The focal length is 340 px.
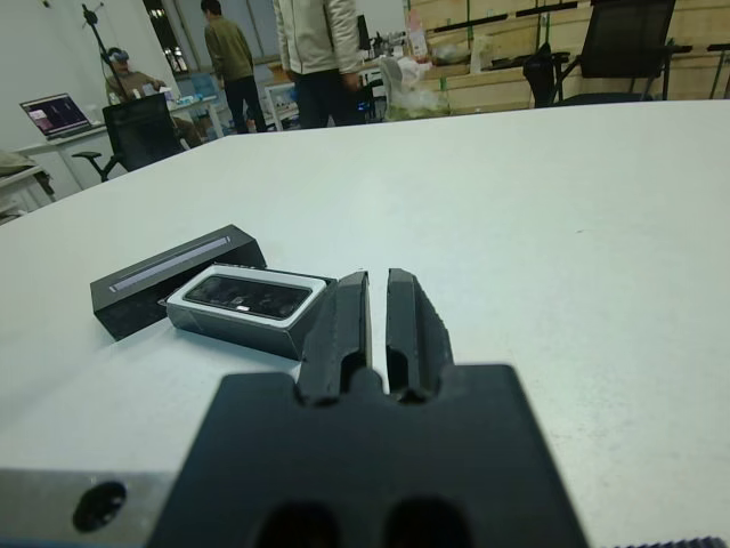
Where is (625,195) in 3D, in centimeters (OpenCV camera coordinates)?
(20.1, -7.9, 27.2)

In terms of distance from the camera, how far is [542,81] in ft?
6.667

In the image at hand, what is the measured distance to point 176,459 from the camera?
0.141m

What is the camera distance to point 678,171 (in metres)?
0.292

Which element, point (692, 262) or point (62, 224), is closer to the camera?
point (692, 262)

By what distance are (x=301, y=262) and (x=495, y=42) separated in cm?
319.8

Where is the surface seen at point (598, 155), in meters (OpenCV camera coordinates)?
(0.231, -0.143, 0.352)

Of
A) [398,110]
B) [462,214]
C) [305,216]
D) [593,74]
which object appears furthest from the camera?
[398,110]

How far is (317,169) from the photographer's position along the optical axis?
492 millimetres

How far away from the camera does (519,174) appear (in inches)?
13.70

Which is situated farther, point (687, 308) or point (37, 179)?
point (37, 179)

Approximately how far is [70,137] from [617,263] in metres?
2.870

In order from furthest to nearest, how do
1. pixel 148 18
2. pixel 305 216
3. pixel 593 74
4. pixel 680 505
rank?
pixel 148 18 → pixel 593 74 → pixel 305 216 → pixel 680 505

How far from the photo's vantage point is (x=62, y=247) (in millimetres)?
404

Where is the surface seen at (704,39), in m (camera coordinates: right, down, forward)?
(1.823, -1.412, 1.766)

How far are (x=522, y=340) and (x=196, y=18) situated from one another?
4975 millimetres

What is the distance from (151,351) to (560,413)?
0.728 feet

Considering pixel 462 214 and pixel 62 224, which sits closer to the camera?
pixel 462 214

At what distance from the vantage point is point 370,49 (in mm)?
3516

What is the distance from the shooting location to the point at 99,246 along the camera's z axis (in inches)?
15.13

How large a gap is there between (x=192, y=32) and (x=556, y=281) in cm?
488.9

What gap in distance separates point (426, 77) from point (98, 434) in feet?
10.621

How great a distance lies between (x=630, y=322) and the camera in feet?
0.530
